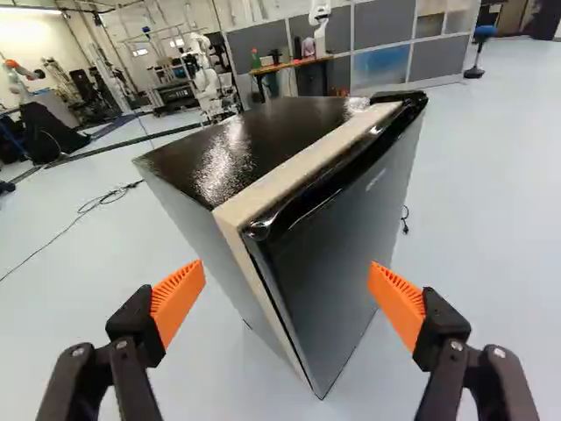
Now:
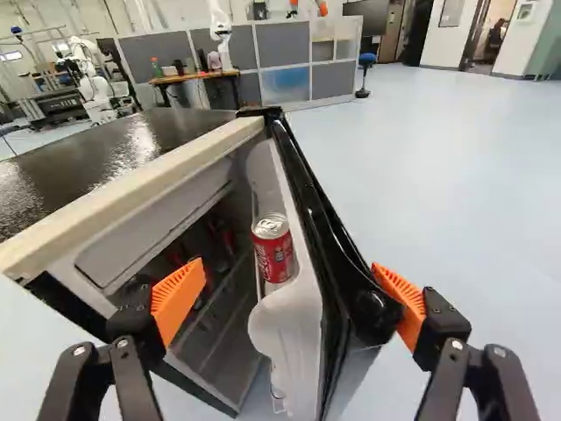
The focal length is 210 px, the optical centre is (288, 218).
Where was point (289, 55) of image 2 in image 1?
[388, 34]
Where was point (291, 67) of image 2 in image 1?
[389, 47]
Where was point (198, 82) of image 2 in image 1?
[290, 71]
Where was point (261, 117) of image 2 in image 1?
[399, 103]
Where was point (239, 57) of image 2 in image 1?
[334, 41]
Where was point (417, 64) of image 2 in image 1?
[550, 37]
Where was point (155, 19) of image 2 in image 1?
[256, 10]
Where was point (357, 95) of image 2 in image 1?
[466, 75]
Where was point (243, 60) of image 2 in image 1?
[337, 44]
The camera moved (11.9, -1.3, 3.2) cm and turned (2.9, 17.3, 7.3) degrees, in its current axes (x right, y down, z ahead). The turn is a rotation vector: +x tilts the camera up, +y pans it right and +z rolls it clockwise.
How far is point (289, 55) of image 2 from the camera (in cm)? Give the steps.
Match in image 1: (388, 34)
Lens distortion: small
Without the rotation = (388, 34) rotated by (-2.9, -17.3, -7.3) degrees = (296, 58)
Shift in x = 296 − 289 = 7 px, too small to triangulate
Estimated depth ≈ 311.4 cm
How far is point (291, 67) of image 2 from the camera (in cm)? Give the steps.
Match in image 1: (389, 47)
Lens distortion: small
Without the rotation = (389, 47) rotated by (-2.9, -17.3, -7.3) degrees = (298, 69)
Shift in x = 298 − 291 = 7 px, too small to triangulate
Estimated depth ≈ 321.3 cm
